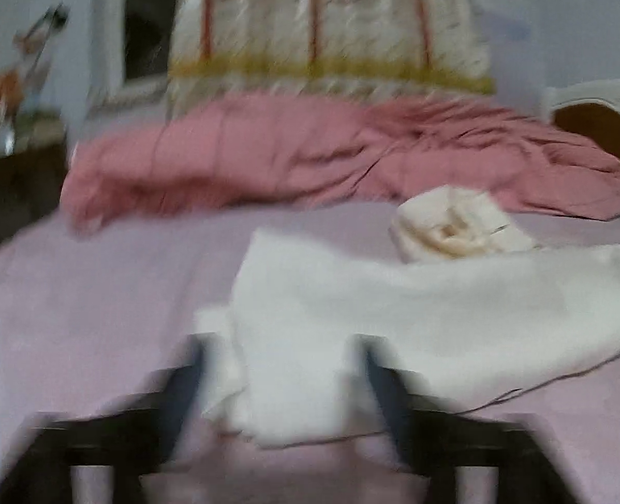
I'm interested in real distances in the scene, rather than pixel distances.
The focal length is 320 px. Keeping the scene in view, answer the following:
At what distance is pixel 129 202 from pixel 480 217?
25.44 inches

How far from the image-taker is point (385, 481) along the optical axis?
0.433 feet

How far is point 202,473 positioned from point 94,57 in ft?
5.32

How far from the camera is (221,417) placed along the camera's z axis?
166mm

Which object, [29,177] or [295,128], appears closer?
[295,128]

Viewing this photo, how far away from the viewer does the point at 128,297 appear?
29.0cm

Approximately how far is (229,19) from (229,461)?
1221mm

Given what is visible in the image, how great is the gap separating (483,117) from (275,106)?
620mm

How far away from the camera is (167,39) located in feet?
3.78

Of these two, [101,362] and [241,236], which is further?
[241,236]

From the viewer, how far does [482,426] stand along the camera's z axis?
64 mm

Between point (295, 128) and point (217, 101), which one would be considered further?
point (217, 101)

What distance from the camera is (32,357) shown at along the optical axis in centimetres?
18.5

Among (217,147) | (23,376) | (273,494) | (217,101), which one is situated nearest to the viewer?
(273,494)

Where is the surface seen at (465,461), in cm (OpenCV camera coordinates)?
(3.9, 5.0, 5.8)

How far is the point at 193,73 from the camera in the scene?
3.241 feet

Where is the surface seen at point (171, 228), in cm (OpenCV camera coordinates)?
(-23.0, -4.0, 49.4)

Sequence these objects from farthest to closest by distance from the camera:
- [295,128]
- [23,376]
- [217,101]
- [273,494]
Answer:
[217,101], [295,128], [23,376], [273,494]

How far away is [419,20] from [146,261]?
1363mm

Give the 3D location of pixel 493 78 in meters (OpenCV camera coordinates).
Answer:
(0.892, -0.817, 1.165)

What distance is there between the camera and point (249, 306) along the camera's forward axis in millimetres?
200

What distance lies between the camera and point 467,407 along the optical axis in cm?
16.3

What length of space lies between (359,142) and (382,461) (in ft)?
2.22
